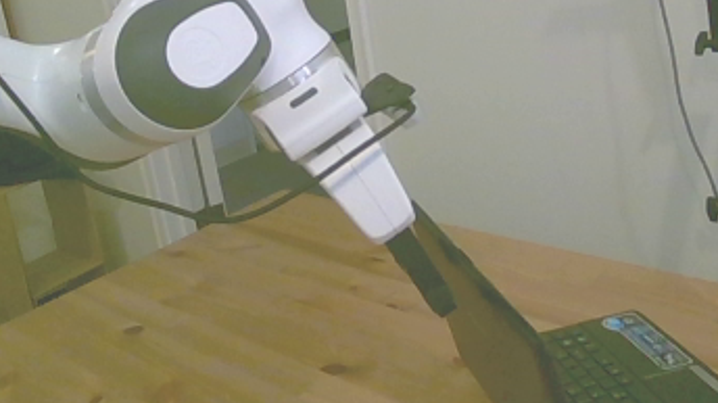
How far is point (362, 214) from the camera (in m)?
0.555
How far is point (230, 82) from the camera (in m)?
0.523
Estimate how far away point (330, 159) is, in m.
0.554
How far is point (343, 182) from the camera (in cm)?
55.2
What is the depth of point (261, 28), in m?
0.554
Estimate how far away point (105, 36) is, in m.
0.518
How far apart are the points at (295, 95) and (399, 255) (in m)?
0.142
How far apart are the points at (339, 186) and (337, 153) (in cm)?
2.3
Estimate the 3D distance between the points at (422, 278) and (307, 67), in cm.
18.2
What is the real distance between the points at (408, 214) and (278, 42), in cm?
15.0
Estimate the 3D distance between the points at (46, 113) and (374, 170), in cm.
23.0
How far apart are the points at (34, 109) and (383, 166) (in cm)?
24.3
